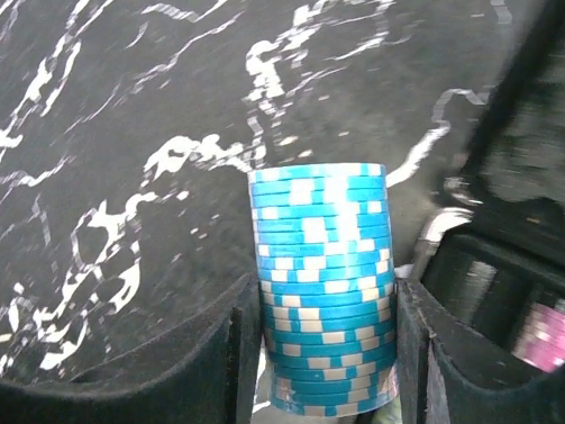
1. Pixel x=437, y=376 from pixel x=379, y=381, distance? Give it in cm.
6.1 centimetres.
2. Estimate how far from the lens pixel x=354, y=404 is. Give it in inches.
4.9 inches.
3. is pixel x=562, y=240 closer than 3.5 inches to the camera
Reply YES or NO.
NO.
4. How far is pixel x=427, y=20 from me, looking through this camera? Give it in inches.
9.7 inches.
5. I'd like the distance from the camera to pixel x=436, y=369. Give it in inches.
2.9 inches.
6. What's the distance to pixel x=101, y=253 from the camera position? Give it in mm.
284 millimetres.
